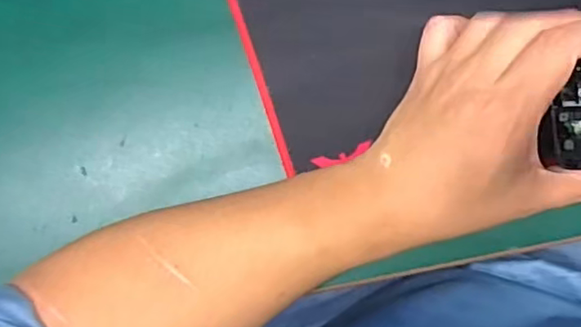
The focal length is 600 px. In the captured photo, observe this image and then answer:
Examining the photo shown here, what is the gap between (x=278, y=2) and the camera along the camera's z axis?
1.254 ft

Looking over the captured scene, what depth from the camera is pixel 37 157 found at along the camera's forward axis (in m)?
0.425

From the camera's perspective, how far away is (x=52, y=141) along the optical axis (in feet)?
1.375

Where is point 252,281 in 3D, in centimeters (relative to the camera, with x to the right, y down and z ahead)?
(-2.1, 6.3, 32.9)

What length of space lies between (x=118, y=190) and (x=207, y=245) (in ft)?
0.342

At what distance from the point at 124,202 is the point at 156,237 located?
0.075 meters

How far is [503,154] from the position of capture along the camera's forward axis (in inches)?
11.77

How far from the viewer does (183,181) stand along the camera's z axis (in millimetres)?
397

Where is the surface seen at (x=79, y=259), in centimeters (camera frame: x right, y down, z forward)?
(-11.8, 5.2, 33.6)

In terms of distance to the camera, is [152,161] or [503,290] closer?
[152,161]

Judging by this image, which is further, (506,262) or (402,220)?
(506,262)

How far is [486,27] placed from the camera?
0.323 meters

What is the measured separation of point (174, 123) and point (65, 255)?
110 millimetres

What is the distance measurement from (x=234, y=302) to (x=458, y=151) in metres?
0.144

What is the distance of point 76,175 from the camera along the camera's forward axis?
0.409m

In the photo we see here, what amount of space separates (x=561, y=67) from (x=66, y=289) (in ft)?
0.921

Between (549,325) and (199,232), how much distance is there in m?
0.251

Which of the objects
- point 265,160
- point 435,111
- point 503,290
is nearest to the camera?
point 435,111

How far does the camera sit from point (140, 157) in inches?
15.84

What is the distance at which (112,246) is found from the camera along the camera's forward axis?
338 millimetres

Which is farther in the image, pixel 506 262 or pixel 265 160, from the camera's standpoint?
pixel 506 262

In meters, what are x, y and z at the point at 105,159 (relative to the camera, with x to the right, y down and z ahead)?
(-0.126, -0.003, 0.405)

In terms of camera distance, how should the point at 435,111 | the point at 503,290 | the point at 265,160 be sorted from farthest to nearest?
the point at 503,290 > the point at 265,160 > the point at 435,111
